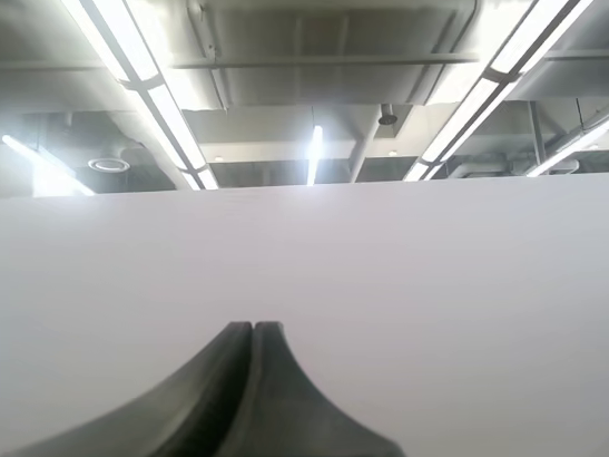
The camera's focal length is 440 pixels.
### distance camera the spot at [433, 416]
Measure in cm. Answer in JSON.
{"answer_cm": 58.4}

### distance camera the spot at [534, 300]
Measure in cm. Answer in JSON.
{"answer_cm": 62.4}

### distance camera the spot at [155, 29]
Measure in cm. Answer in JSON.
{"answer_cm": 207.0}

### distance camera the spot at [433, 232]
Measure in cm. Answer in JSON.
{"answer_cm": 64.5}

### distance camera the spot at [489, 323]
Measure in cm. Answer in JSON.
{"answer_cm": 61.5}

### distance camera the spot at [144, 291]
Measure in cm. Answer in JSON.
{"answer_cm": 61.7}

